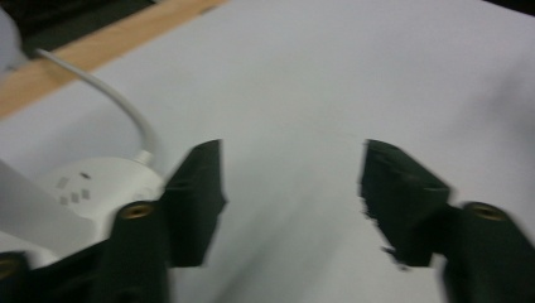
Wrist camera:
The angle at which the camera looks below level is 55 degrees.
